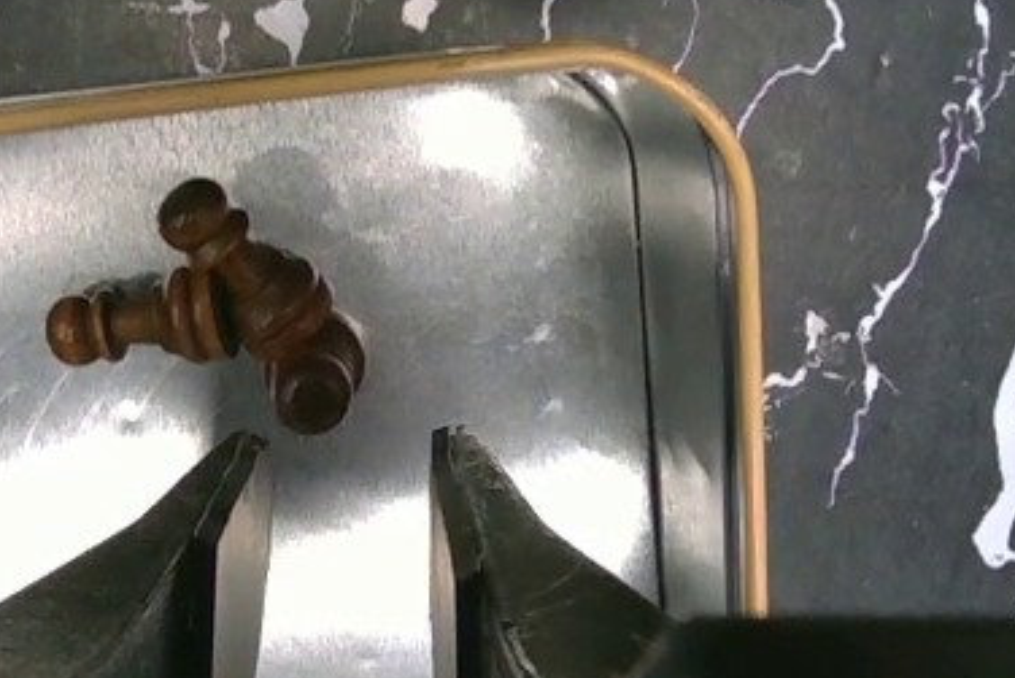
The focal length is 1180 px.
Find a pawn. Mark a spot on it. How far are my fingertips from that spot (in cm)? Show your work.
Where the fingertips would meet: at (342, 459), depth ≈ 14.9 cm
Pawn: at (168, 314), depth ≈ 17.1 cm
Ahead = object depth - fingertip depth = 17.1 - 14.9 = 2.2 cm
Right of the fingertips ≈ -2.7 cm
Down from the fingertips ≈ -1.8 cm
Straight-line distance = √(ahead² + right² + down²) = √(2.2² + (-2.7)² + (-1.8)²) = 3.9 cm
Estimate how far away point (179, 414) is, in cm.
18.7
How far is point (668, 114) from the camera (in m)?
0.184
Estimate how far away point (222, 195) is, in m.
0.171
